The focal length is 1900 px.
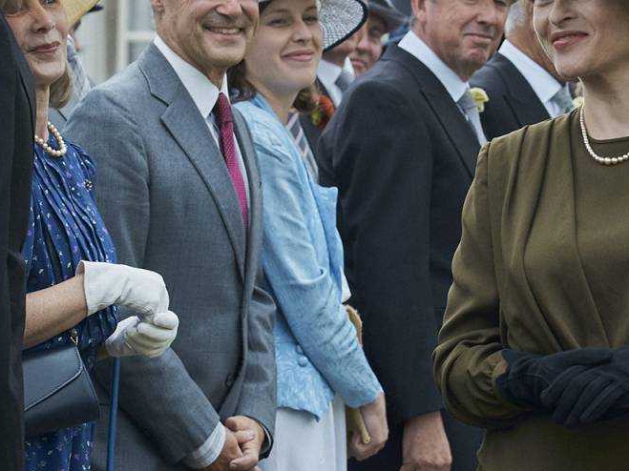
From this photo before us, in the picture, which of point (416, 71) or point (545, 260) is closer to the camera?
point (545, 260)

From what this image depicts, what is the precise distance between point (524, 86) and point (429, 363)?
110cm

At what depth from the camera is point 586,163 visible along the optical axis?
11.9 feet

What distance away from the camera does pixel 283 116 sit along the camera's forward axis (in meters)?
5.16

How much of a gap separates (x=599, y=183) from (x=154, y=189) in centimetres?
106

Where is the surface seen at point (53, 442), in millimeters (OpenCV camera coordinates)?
(-475, 378, 3452)

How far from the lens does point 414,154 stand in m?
4.95

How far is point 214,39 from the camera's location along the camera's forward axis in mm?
4372

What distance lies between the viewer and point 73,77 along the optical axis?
484cm

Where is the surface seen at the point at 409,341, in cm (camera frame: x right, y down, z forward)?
(25, 27, 489)

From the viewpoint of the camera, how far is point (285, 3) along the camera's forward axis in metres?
4.99

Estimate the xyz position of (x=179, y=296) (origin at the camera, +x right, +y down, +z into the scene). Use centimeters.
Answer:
(-29, 13, 415)

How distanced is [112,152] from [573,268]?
113 centimetres

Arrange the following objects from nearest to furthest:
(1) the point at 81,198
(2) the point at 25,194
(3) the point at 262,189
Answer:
(2) the point at 25,194
(1) the point at 81,198
(3) the point at 262,189

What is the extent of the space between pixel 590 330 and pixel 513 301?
0.18 meters

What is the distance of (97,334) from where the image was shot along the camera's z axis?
3.61 metres

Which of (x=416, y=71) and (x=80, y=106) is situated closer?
(x=80, y=106)

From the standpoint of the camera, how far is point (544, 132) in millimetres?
3744

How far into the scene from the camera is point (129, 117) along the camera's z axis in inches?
165

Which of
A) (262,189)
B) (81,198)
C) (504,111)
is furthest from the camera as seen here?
(504,111)

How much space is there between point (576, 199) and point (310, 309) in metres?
1.09

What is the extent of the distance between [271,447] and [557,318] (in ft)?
3.28

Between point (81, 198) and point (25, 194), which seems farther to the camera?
point (81, 198)
